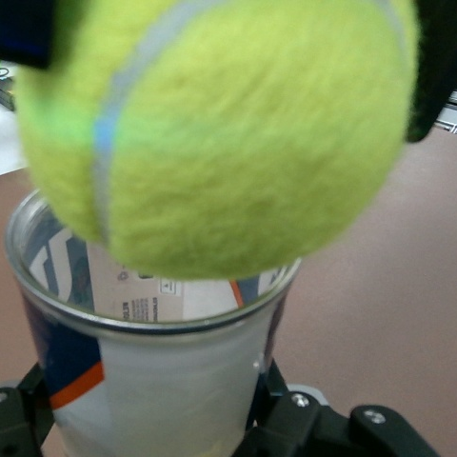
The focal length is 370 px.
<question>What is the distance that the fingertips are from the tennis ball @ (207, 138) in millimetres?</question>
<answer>about 131 mm</answer>
